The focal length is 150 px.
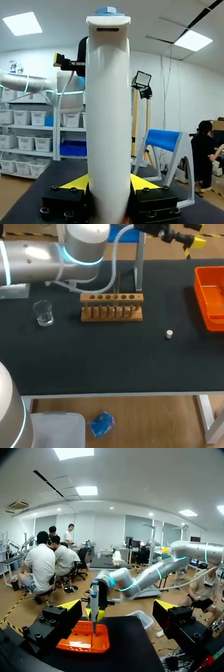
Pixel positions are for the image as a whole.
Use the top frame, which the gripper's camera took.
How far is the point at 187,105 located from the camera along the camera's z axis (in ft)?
9.961

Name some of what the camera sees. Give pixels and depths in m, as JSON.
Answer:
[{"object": "white plastic pipette", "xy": [108, 99], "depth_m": 0.086}]

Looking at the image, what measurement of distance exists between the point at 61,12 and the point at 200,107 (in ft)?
11.406

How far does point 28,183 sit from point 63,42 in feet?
8.824

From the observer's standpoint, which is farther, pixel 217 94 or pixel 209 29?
pixel 217 94

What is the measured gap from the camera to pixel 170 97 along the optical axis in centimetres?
298.0

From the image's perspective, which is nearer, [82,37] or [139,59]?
[82,37]

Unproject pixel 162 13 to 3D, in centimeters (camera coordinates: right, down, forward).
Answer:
(72.1, -144.4, 166.7)

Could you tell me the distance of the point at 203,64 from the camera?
3090 millimetres

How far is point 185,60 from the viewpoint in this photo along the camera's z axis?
3.092m

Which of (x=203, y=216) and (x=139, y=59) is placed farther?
(x=139, y=59)

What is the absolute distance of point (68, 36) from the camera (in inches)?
93.82

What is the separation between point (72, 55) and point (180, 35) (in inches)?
83.32

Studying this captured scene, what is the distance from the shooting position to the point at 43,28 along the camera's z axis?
2043 mm

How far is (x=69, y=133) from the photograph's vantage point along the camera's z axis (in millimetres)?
2629

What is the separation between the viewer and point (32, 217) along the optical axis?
29.6 cm

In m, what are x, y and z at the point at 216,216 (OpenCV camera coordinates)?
(0.330, 0.316, 0.276)

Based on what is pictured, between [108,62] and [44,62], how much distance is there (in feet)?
10.206
